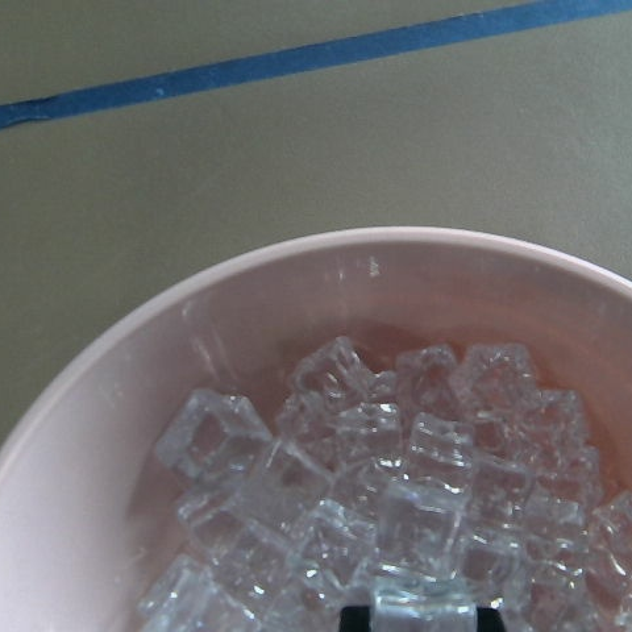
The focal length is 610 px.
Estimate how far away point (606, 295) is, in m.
0.131
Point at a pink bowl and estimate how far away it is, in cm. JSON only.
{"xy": [67, 532], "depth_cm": 16.0}
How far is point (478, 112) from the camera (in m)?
0.235
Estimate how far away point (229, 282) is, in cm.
13.6
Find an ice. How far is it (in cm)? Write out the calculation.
Position in the image: (216, 435)
Opposite edges: (187, 478), (243, 398)
Apparent size = √((243 − 187)² + (478 − 398)²) = 98 px
Physical size ≈ 2.9 cm
Depth = focal length × physical size ÷ apparent size = 610 × 2.9 ÷ 98 = 18.1 cm
